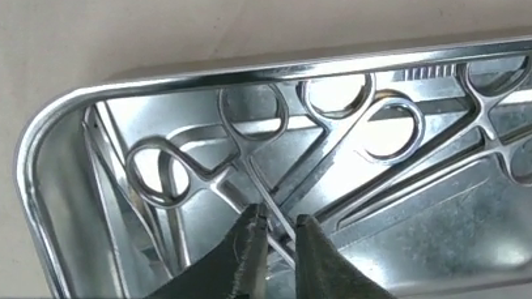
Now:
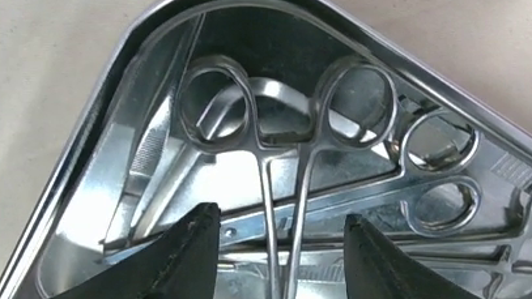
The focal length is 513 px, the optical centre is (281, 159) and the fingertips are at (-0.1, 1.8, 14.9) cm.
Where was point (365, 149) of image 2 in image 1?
[289, 132]
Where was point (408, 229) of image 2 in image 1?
[380, 166]
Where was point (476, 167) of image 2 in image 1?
[391, 86]
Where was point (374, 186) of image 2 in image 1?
[317, 153]
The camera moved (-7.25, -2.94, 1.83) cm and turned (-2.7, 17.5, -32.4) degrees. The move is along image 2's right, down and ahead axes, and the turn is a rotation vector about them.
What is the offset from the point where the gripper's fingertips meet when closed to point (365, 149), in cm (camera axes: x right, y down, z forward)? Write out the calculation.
Same point in image 1: (289, 132)
Lens distortion: small
Corrected for the turn = (289, 132) rotated by (2.7, -17.5, 32.4) degrees = (157, 72)
Disparity in x = 157 - 365 = -208 px
Pixels from centre = 157 - 281 = -124 px
Depth = (focal length * move right - pixels from centre * move ahead) / disparity = (513 * (-7.25) - (-124) * 1.83) / (-208) = (-3719.25 - (-226.92)) / (-208) = -3492.33 / (-208) = 16.8 cm
Right of the camera = (x - centre x) * depth / focal length = (365 - 281) * 16.8 / 513 = 2.8 cm
Down from the camera = (y - centre y) * depth / focal length = (149 - 159) * 16.8 / 513 = -0.3 cm
Offset = (right, down, depth) - fingertips = (2.8, -0.3, 16.8) - (-0.1, 1.8, 14.9) = (2.9, -2.1, 1.9) cm
Would closing now pinch that exact spot? no
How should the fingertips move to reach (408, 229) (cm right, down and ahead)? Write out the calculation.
Same point in image 1: (380, 166)
Lens distortion: small
Corrected for the turn = (380, 166) rotated by (2.7, -17.5, 32.4) degrees = (218, 151)
Disparity in x = 218 - 408 = -190 px
Pixels from centre = 218 - 281 = -63 px
Depth = (focal length * move right - pixels from centre * move ahead) / disparity = (513 * (-7.25) - (-63) * 1.83) / (-190) = (-3719.25 - (-115.29)) / (-190) = -3603.96 / (-190) = 19.0 cm
Right of the camera = (x - centre x) * depth / focal length = (408 - 281) * 19.0 / 513 = 4.7 cm
Down from the camera = (y - centre y) * depth / focal length = (229 - 159) * 19.0 / 513 = 2.6 cm
Offset = (right, down, depth) - fingertips = (4.7, 2.6, 19.0) - (-0.1, 1.8, 14.9) = (4.8, 0.8, 4.1) cm
Would closing now pinch that exact spot? no
